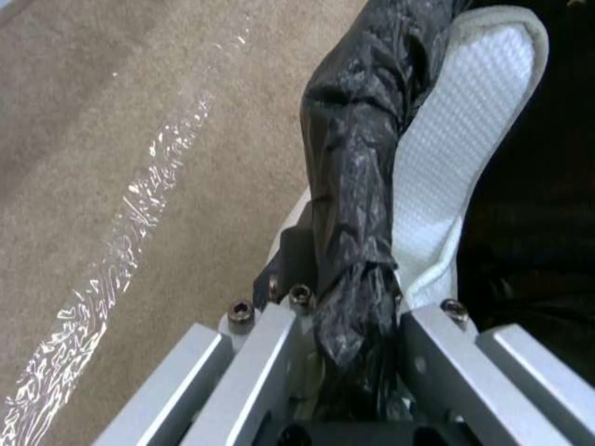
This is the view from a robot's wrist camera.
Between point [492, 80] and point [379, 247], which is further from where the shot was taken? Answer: point [492, 80]
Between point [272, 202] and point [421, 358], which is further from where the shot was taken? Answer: point [272, 202]
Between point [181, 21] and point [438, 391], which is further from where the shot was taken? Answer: point [181, 21]
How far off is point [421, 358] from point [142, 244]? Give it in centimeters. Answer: 34.9cm
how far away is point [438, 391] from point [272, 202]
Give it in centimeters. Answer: 35.9cm
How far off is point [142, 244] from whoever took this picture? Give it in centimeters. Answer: 35.8cm
